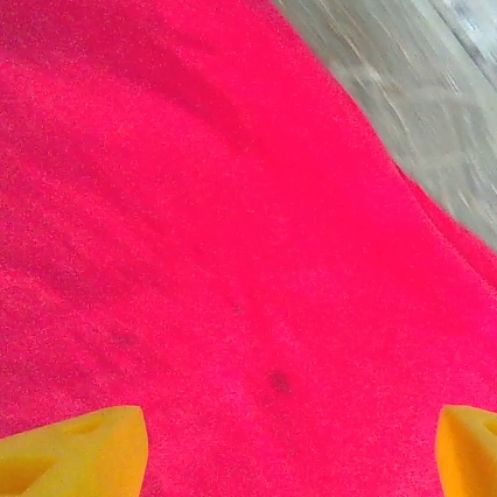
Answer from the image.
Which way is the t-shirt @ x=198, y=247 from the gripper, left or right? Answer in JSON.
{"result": "left"}

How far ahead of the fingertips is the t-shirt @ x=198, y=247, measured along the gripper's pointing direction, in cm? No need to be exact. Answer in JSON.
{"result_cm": 11}

